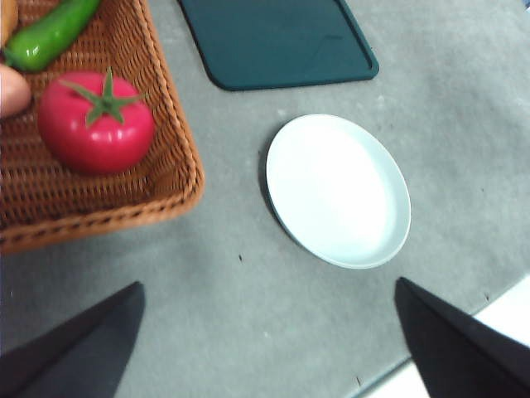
### Would the tomato remain out ahead of the end effector after it moves 30 centimetres forward?
No

### Where's the green pepper relative to you, gripper frame, all three ways (cm)? Round it.
Left: 19 centimetres, then up: 9 centimetres, then forward: 25 centimetres

### The plate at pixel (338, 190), relative to the gripper: left side or right side?
Right

### Project the fingertip-to-plate vector onto the approach axis: how long is it (cm)? Round it.
31 centimetres

### Left/right offset of the tomato with respect to the end effector (cm)? Round it.
Left: 13 centimetres

